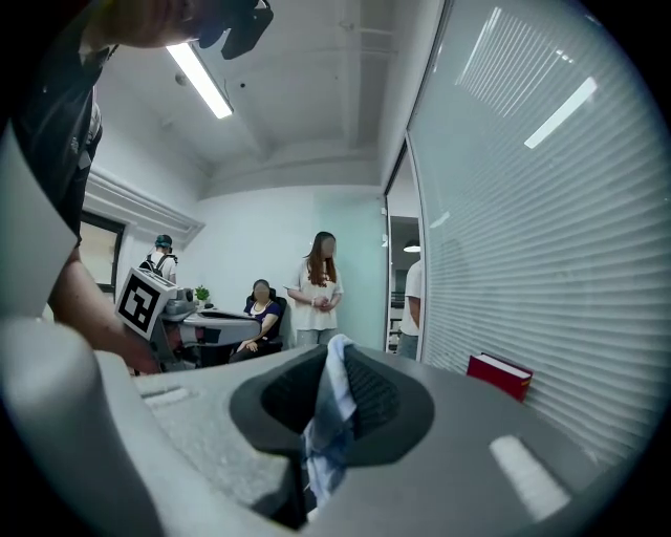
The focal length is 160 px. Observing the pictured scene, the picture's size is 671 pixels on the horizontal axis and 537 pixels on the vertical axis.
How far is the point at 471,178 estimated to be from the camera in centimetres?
45.6

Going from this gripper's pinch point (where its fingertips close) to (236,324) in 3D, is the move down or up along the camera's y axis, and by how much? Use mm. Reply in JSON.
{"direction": "down", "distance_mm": 23}

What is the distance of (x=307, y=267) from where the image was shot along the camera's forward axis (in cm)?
149.2

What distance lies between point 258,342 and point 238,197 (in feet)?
7.148

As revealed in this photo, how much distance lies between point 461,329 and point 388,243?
1460 millimetres

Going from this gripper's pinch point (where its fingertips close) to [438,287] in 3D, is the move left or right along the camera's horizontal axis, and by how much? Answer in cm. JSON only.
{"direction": "right", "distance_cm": 52.3}

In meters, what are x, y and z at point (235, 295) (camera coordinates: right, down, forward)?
(-1.412, 0.381, 1.965)

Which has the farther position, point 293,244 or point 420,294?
point 293,244

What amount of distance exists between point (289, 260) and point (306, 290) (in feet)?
2.158

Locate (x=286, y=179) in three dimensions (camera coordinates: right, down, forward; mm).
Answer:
(-771, -1352, 2188)

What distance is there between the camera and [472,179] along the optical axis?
45.0cm

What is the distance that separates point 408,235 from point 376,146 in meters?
1.560

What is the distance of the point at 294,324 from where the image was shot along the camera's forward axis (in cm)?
184.4

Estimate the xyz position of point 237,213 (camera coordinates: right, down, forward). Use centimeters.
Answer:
(-153.0, -83.8, 213.1)

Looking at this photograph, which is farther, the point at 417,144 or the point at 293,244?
the point at 293,244

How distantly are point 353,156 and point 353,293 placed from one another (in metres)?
2.087

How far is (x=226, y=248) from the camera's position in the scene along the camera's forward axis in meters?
2.067

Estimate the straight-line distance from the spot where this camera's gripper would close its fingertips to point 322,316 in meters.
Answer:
1.425

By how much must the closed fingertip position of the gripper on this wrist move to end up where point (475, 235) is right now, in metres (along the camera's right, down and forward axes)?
(0.520, -0.173, 0.364)

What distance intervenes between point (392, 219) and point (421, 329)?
5.665 feet

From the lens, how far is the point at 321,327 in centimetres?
144.1

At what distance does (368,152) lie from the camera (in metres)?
2.196

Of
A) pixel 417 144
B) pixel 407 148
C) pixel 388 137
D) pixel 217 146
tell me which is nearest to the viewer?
pixel 417 144

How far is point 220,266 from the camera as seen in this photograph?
203.9 cm

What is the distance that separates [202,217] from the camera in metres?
2.200

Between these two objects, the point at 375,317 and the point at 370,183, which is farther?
the point at 370,183

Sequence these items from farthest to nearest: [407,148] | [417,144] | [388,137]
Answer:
[388,137] > [407,148] > [417,144]
